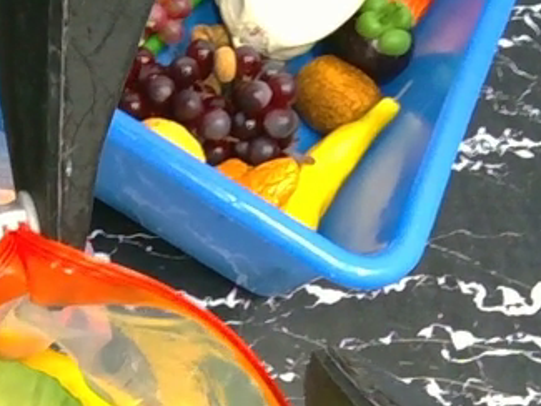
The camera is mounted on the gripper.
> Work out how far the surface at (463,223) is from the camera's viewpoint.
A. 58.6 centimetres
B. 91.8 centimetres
A.
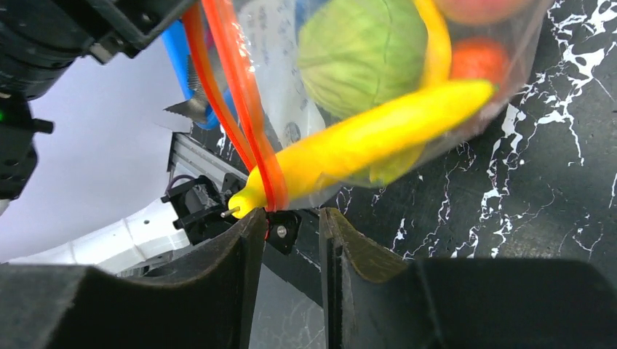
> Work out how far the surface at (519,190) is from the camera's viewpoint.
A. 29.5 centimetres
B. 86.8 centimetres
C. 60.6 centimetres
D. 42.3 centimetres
A.
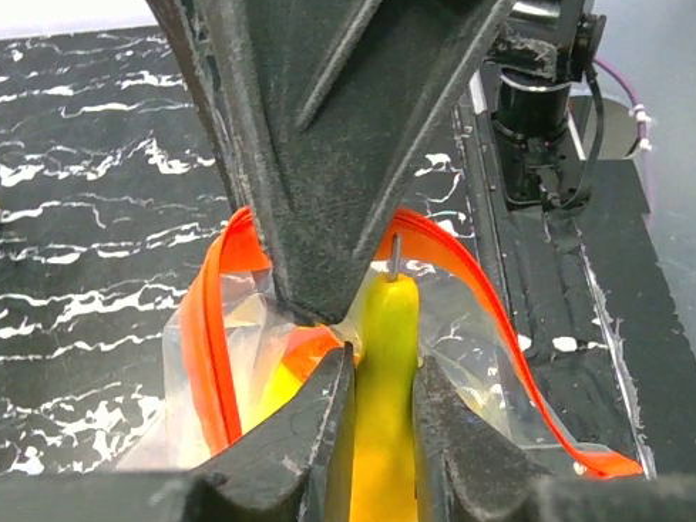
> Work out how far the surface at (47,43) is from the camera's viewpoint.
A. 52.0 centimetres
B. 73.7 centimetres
B.
